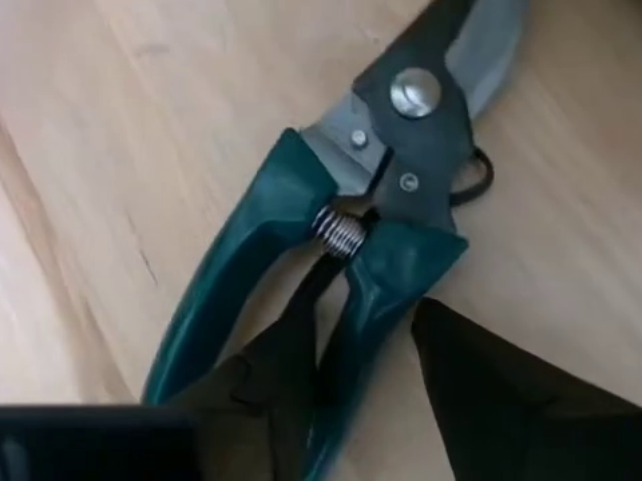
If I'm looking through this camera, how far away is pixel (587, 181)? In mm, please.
about 101 millimetres
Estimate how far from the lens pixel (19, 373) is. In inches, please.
about 4.7 inches
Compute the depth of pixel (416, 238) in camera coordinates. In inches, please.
about 3.8 inches
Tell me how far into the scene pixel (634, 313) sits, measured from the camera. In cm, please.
about 9.7 centimetres
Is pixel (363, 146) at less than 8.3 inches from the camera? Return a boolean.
true
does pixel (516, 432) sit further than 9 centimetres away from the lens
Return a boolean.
false
